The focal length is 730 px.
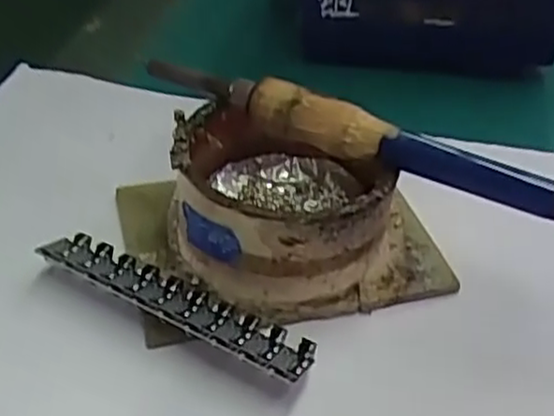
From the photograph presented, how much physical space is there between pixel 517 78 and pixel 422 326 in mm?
200

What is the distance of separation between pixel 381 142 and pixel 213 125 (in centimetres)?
7.1

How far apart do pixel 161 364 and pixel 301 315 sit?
54 mm

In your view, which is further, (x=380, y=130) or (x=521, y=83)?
(x=521, y=83)

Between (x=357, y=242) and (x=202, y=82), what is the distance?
95 millimetres

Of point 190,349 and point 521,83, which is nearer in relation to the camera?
point 190,349

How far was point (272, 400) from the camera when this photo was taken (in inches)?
9.70

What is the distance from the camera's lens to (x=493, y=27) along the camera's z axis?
0.41 meters

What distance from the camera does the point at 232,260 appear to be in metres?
0.26

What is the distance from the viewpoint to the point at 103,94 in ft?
1.21

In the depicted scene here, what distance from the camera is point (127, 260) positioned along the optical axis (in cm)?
27.4

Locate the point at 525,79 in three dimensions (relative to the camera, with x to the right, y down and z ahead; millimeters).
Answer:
(139, -72, 416)

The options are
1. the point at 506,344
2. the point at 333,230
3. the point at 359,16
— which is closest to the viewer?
the point at 333,230

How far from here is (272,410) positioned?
244mm

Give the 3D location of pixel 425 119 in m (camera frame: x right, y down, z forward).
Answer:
(0.090, -0.054, 0.446)

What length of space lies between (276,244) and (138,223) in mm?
77

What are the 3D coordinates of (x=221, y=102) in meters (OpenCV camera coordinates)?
(-0.022, -0.042, 0.292)

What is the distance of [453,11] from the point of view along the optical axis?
0.39 meters

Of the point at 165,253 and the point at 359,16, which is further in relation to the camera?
the point at 359,16

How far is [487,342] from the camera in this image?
0.905 ft

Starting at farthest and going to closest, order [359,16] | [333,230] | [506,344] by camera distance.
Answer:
[359,16] → [506,344] → [333,230]

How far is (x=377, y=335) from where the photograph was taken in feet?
0.89
